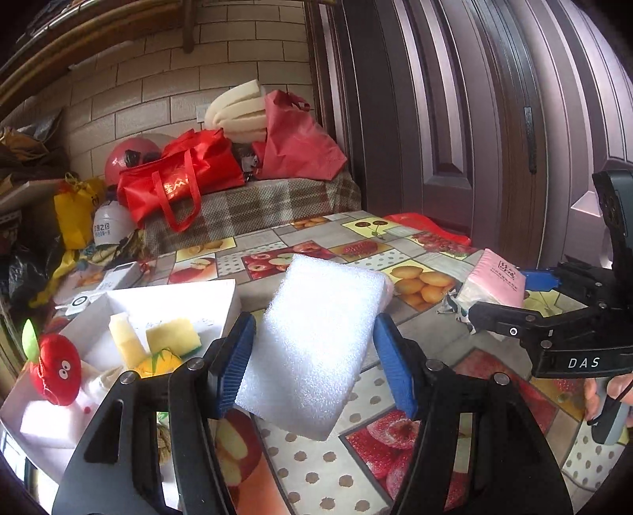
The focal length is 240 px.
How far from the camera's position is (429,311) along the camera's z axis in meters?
0.273

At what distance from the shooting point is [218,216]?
2.310 ft

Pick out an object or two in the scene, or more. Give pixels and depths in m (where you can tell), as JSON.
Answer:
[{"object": "fruit-print tablecloth", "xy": [300, 476]}, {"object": "white box", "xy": [166, 301], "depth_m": 0.296}]

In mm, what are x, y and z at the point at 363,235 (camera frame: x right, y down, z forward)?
(112, -53, 543)

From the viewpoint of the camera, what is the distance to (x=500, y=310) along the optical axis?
118 millimetres

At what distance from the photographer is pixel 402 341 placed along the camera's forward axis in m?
0.090

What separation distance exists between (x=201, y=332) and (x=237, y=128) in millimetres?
726

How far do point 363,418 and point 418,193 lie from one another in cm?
85.4

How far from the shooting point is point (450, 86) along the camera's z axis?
1.783ft

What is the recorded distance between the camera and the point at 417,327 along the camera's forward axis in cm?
25.1

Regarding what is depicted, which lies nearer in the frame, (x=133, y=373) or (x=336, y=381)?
(x=133, y=373)

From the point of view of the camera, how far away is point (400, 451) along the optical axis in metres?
0.122

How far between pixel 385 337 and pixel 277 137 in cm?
74.6

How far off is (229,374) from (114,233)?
2.863ft

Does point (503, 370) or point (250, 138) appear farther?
point (250, 138)

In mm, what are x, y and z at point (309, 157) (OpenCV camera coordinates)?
(-13, -319, 723)

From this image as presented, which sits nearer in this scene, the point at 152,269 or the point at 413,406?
the point at 413,406

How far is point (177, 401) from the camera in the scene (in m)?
0.055
